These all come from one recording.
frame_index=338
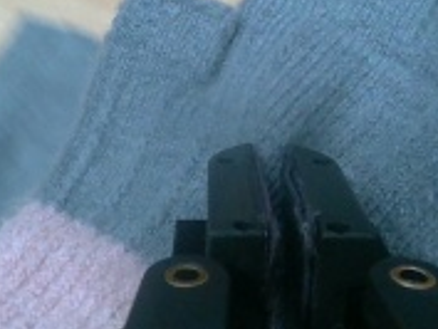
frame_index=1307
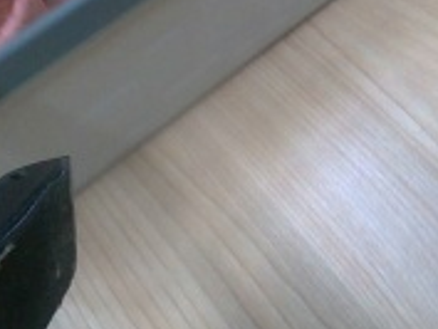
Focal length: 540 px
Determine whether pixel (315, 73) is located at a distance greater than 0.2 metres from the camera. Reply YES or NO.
YES
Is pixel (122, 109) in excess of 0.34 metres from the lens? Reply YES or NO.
NO
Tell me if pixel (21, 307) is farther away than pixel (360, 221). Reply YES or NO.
NO
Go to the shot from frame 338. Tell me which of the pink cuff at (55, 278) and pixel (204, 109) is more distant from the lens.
The pink cuff at (55, 278)
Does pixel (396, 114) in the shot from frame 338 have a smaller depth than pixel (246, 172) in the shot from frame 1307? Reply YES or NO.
YES
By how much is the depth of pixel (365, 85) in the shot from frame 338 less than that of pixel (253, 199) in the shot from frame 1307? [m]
0.101 metres
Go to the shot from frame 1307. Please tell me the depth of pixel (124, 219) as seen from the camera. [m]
~0.227 metres
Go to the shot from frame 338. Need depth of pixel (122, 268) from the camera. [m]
~0.148 metres
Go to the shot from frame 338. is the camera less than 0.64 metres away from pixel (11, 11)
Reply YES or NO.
YES
